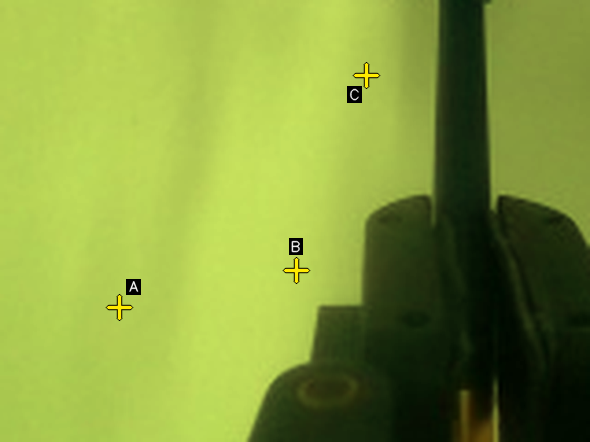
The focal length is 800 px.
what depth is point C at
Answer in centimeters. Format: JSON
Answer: {"value_cm": 18.2}
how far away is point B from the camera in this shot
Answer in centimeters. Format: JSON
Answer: {"value_cm": 17.9}
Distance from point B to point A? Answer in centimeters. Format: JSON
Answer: {"value_cm": 3.8}
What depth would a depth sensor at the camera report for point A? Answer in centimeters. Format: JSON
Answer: {"value_cm": 17.6}
